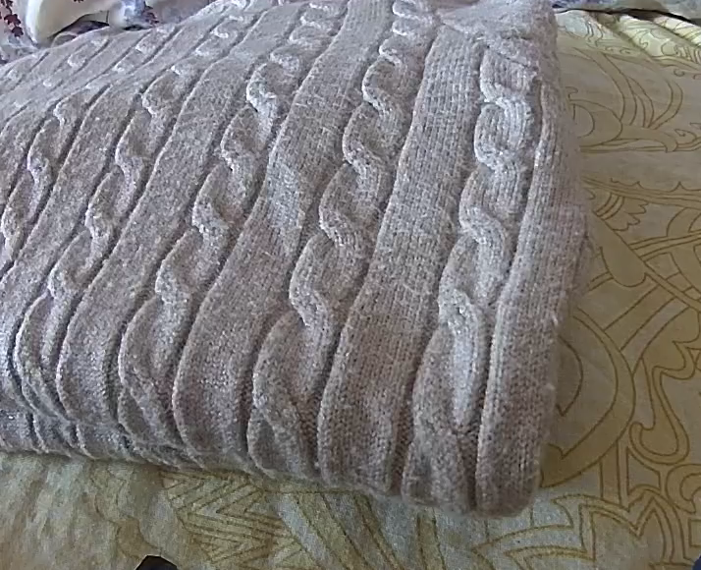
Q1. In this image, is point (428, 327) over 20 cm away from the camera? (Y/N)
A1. N.

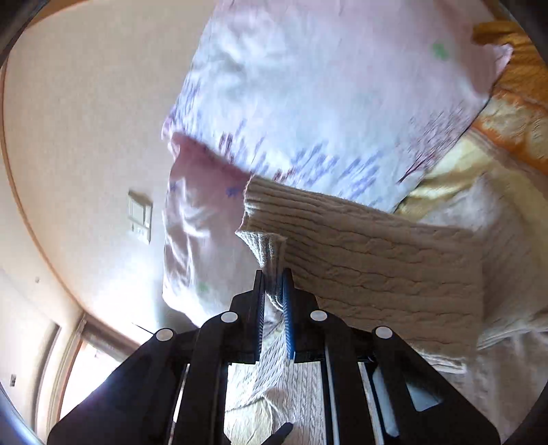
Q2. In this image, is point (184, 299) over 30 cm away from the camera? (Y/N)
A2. Y.

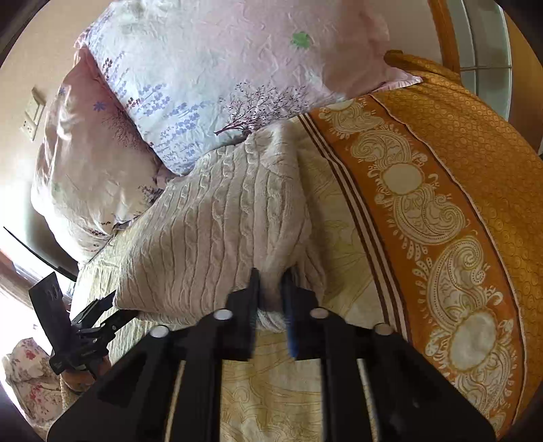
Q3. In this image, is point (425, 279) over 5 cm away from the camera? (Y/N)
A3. Y.

